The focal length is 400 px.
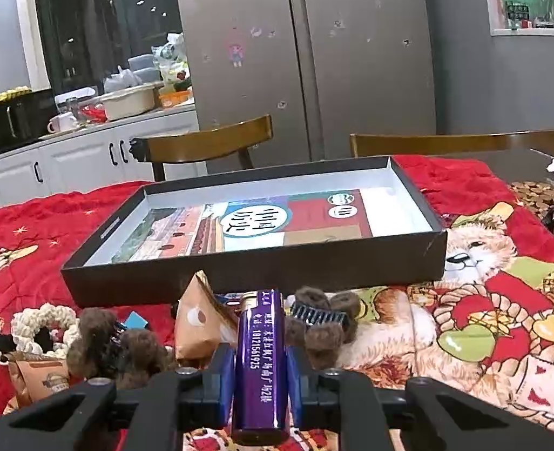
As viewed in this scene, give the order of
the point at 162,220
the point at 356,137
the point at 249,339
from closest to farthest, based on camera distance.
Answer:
the point at 249,339, the point at 162,220, the point at 356,137

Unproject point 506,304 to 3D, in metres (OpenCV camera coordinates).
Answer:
(0.168, 0.054, 0.256)

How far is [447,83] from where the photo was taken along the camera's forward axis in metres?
1.445

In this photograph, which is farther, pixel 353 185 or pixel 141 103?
pixel 141 103

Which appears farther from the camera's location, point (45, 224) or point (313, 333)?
point (45, 224)

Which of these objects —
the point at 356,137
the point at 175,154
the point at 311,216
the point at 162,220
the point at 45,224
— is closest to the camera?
the point at 311,216

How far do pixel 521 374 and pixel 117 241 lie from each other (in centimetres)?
40.2

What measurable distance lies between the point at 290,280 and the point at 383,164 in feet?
0.804

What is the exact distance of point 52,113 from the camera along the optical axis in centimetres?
200.5

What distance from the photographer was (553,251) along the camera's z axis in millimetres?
290

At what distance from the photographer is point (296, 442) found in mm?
181

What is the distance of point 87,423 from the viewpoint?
0.212ft

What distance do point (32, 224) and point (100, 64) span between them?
1.965 metres

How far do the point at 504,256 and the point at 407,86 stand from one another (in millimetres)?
1309

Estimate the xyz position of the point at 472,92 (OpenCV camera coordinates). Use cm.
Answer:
(70.7, -49.0, 128.0)

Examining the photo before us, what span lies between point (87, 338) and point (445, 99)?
1.623 m

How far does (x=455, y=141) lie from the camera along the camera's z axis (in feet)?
2.604

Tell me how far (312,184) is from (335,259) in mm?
210

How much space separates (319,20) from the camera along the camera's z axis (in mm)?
1346

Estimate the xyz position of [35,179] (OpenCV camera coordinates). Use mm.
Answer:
(-1290, -268, 1879)

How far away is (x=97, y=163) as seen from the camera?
1.870 m

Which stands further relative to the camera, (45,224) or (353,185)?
(45,224)

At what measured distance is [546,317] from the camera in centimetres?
22.9
